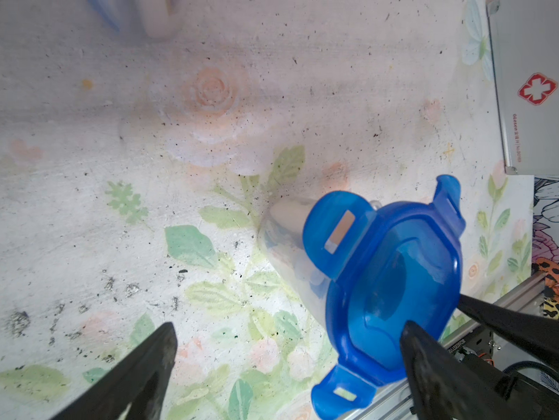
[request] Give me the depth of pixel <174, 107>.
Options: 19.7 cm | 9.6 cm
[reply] 19.7 cm
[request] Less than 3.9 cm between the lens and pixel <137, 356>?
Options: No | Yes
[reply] No
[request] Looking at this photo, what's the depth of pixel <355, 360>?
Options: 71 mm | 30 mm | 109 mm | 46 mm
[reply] 109 mm
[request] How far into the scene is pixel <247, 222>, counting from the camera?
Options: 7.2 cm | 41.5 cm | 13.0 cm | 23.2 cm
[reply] 23.2 cm
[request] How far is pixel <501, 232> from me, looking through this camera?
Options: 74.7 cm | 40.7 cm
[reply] 40.7 cm
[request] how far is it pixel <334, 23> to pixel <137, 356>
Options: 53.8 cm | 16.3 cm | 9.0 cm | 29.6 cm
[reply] 29.6 cm
